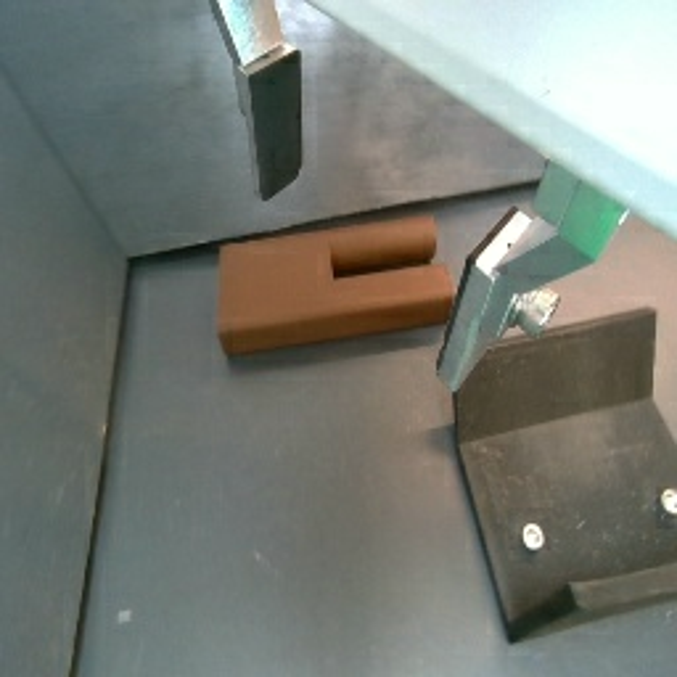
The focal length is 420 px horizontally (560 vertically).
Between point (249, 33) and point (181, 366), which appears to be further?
point (181, 366)

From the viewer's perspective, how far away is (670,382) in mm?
253

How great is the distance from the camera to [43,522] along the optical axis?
20.6 cm

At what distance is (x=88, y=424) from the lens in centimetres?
24.0

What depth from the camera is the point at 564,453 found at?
0.229 meters

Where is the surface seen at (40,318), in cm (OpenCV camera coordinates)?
(-17.1, -1.0, 24.2)

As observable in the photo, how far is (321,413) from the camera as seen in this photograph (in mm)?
255

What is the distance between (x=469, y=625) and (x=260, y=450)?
131 mm

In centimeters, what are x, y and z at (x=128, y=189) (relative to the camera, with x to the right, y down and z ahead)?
(-14.8, -8.3, 30.1)

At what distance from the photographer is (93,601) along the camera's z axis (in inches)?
8.39

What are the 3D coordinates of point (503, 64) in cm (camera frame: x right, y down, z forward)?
(2.7, -3.3, 6.5)

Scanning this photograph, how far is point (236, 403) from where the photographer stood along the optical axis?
260mm

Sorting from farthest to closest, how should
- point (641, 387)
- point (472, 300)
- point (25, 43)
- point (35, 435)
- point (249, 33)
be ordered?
point (25, 43), point (641, 387), point (35, 435), point (249, 33), point (472, 300)

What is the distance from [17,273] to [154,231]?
9.0 cm

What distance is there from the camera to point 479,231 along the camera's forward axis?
12.39 inches

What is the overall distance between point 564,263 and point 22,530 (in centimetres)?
24.3

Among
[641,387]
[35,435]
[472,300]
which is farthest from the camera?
[641,387]

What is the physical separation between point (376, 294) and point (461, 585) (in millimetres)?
132

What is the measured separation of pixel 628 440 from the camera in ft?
0.757

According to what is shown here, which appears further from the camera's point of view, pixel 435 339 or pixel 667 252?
pixel 667 252

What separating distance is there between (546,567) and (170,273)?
10.99 inches

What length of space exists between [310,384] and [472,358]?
14.6 centimetres
